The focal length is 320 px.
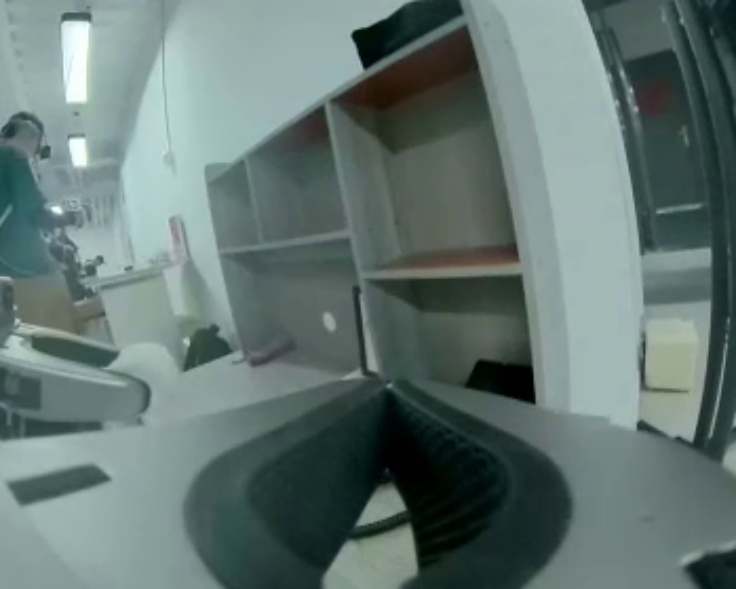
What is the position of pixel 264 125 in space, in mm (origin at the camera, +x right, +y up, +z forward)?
(-302, 463, 789)

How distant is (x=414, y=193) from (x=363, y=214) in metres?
0.106

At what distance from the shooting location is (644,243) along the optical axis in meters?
2.234

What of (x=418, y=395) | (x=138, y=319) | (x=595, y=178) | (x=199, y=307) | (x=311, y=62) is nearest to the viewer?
(x=418, y=395)

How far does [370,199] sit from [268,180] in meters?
0.325

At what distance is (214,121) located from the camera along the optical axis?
3.351 ft

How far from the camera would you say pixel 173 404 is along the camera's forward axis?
751 mm

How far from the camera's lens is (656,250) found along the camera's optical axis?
214.8cm

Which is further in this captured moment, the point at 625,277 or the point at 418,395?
the point at 625,277

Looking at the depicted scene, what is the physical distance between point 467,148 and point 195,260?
155.3cm

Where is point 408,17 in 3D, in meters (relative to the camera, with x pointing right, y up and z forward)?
(0.053, 0.383, 0.334)

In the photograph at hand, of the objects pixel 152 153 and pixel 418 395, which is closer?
pixel 418 395

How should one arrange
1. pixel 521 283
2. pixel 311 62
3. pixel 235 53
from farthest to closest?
pixel 235 53
pixel 311 62
pixel 521 283

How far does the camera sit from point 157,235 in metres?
2.116

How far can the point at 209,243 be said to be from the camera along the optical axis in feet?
4.434

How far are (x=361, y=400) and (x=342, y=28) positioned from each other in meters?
0.696

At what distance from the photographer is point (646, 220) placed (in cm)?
215.8

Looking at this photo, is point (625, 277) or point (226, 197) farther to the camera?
point (226, 197)

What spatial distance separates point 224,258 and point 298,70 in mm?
586

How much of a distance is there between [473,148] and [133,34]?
293.9cm

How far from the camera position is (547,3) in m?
0.267

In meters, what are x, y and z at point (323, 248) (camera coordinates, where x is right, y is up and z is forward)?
(-0.106, 0.109, 0.749)

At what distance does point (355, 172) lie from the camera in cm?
47.1
